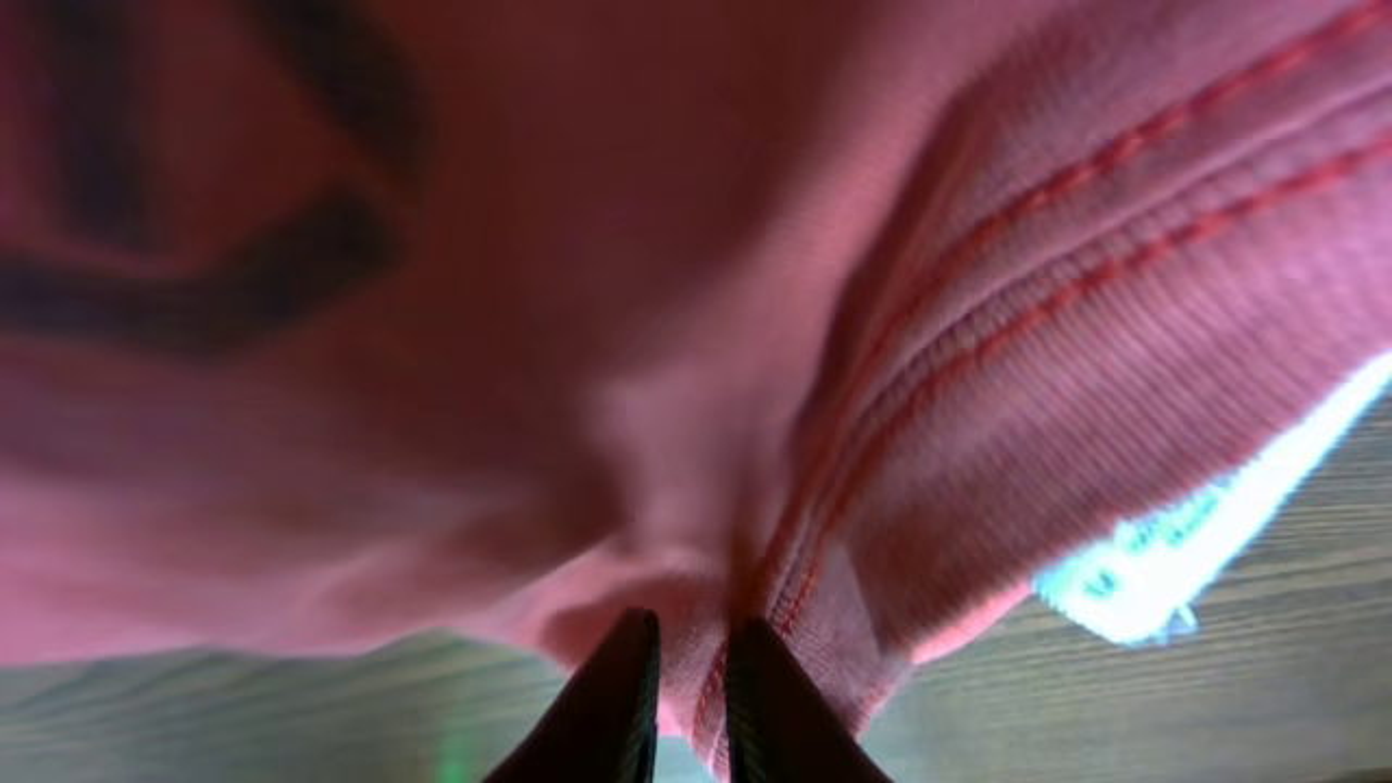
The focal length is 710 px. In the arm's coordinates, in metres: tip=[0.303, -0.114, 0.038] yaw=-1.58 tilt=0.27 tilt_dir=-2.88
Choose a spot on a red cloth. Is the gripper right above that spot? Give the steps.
Red cloth: at (557, 312)
Spot straight below the gripper: (676, 400)
Error right in the picture ≈ -0.019 m
Error up in the picture ≈ 0.022 m
Picture right, in the arm's axes = (cos(yaw), sin(yaw)) = (cos(-1.58), sin(-1.58)) = (-0.009, -1.000)
Picture up, in the arm's axes = (-sin(yaw), cos(yaw)) = (1.000, -0.009)
Move = error right * picture right + error up * picture up = -0.019 * (-0.009, -1.000) + 0.022 * (1.000, -0.009) = (0.022, 0.019) m
Goal = tip + move = (0.303, -0.114) + (0.022, 0.019) = (0.325, -0.095) m
Length of the move = sqrt(0.022^2 + 0.019^2) = 0.029 m
Lined up (within 0.02 m)? 0.029 >= 0.02, so no
